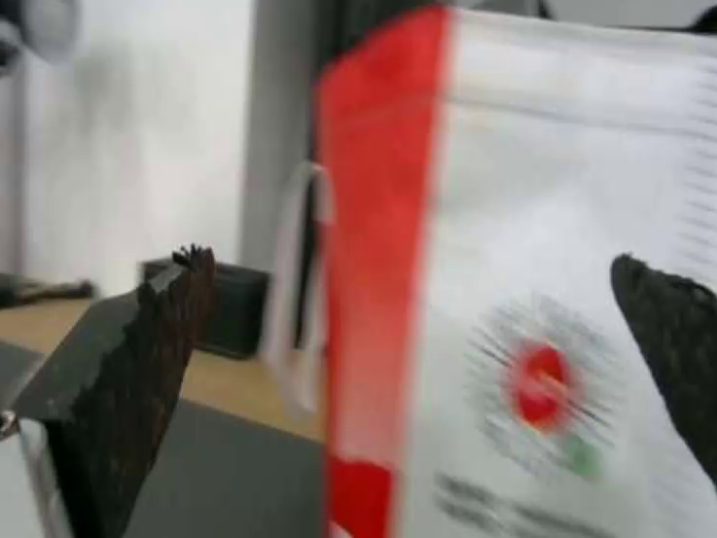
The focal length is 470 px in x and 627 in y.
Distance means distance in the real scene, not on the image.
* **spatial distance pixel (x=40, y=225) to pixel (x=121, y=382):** 113.9 cm
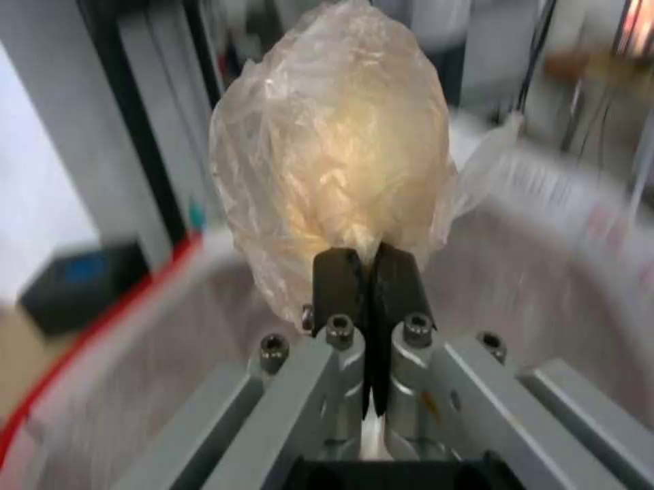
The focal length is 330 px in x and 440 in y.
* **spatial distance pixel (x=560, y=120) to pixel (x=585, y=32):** 28.9 cm
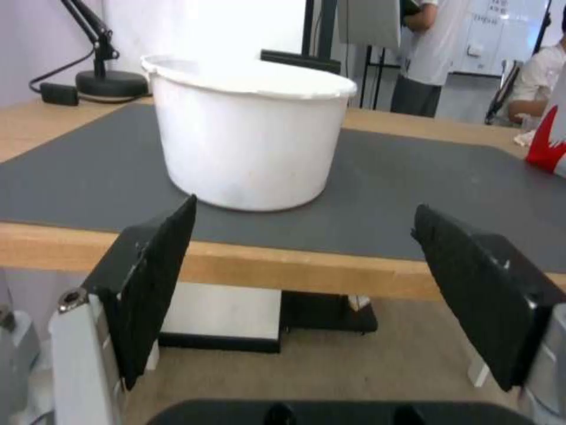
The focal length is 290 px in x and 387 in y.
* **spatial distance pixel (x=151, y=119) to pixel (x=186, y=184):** 27.1 cm
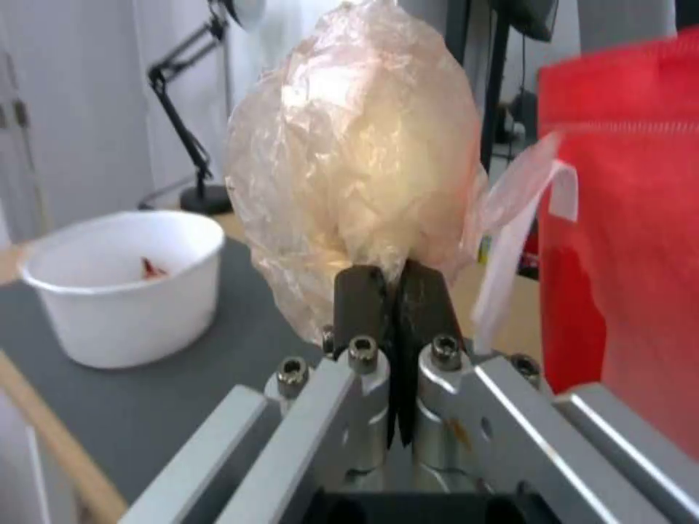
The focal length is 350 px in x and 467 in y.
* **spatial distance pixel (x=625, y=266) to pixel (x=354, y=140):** 11.9 cm
